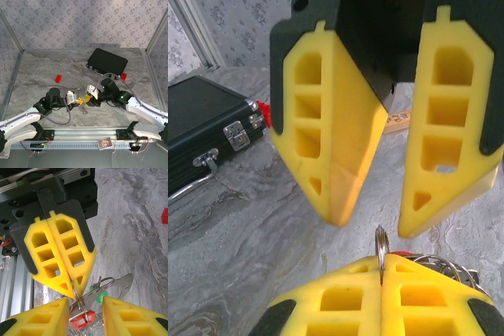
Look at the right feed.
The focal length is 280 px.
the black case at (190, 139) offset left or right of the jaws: left 9.7 inches
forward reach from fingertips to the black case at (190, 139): 10.4 inches
